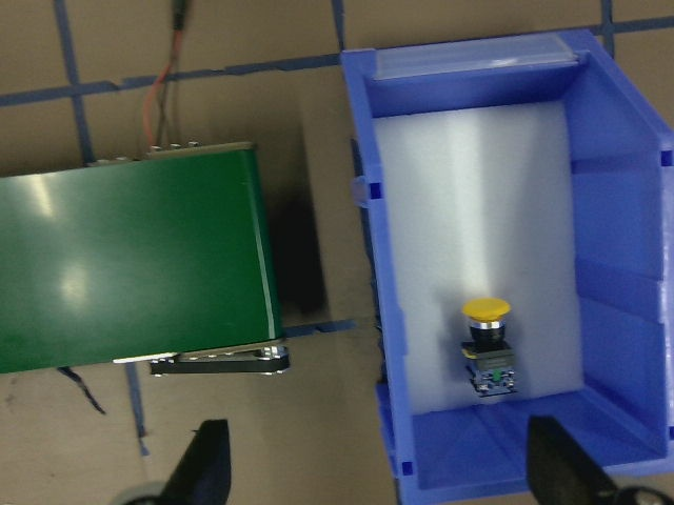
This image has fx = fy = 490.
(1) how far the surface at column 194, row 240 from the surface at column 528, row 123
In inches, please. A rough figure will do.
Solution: 11 in
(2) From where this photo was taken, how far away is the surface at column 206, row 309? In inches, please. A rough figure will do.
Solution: 15 in
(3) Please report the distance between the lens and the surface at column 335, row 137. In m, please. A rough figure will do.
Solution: 0.44 m
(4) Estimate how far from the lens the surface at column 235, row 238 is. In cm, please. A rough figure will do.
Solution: 38 cm
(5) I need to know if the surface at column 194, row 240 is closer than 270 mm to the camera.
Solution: no
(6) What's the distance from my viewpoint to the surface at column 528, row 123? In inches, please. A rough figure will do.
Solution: 16 in
